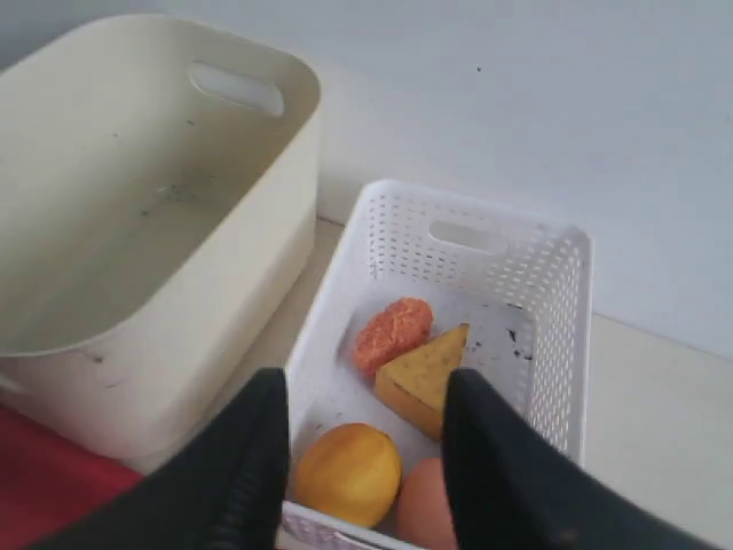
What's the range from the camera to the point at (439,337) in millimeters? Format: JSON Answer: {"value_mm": 360}
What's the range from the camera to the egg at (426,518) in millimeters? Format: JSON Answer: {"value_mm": 287}
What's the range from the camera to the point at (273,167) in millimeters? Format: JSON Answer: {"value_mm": 295}
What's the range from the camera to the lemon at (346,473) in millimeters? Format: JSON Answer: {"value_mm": 285}
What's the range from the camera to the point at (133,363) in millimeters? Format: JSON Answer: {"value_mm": 250}
